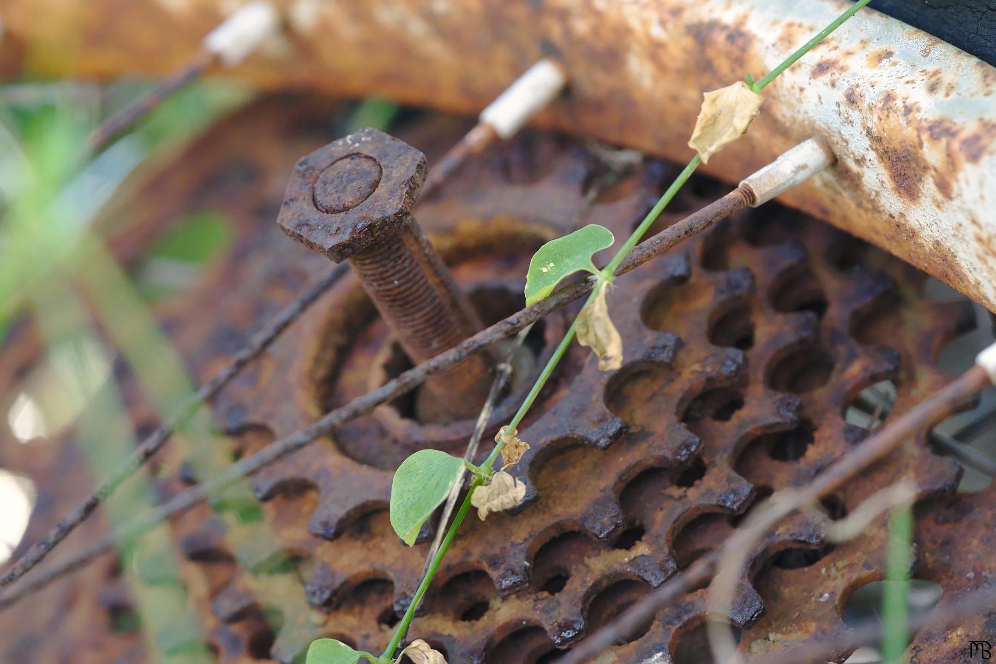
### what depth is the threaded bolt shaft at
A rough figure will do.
20 cm

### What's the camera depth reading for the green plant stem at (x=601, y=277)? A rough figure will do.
17 cm

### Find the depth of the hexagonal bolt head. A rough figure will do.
18 cm

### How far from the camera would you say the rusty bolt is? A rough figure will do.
19 cm

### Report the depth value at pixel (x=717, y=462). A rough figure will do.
19 cm

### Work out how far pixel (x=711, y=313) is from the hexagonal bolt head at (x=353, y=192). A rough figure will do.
5 cm

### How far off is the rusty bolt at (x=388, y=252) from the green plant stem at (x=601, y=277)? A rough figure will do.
3 cm

